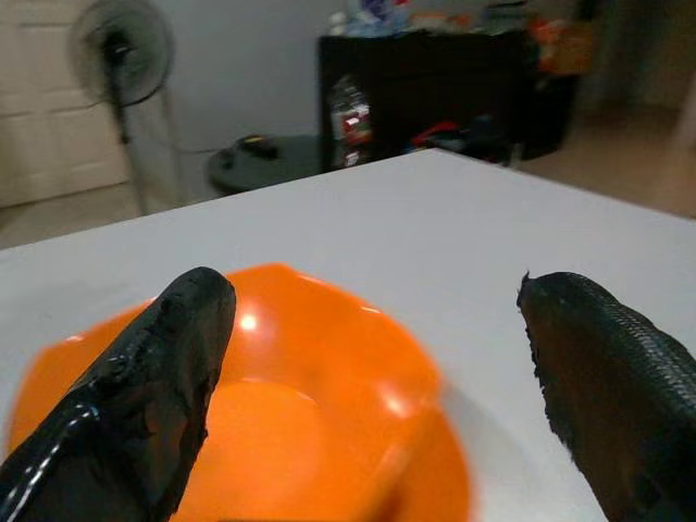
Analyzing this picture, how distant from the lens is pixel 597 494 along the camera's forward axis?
7.8 centimetres

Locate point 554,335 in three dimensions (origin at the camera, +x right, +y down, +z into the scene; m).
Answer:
(0.041, 0.016, 0.086)

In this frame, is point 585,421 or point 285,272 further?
point 285,272

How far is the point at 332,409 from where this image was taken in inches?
10.48

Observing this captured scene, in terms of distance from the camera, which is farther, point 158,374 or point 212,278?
point 212,278

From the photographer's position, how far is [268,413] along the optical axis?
270mm

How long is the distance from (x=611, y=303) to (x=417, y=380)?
176 millimetres

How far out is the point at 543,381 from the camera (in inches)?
3.72

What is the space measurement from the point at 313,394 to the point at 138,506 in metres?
0.221

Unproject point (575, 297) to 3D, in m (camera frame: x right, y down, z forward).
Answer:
(0.042, 0.008, 0.081)

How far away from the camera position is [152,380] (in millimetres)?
65

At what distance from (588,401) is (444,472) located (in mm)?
167

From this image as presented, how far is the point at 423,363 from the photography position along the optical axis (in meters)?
0.245

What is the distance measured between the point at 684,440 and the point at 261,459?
8.93 inches

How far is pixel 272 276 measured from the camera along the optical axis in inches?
11.71

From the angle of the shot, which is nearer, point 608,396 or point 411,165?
point 608,396

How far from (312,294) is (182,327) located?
0.218 metres

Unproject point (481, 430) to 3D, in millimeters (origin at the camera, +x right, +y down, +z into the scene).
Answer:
(80, 103, 260)

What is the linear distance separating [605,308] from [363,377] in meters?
0.204

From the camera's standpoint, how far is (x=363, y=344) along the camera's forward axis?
10.69 inches

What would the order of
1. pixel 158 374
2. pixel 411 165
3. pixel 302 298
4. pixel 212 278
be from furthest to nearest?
pixel 411 165 → pixel 302 298 → pixel 212 278 → pixel 158 374

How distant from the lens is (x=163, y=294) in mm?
79

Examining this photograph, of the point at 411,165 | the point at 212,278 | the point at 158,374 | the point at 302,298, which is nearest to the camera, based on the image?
the point at 158,374
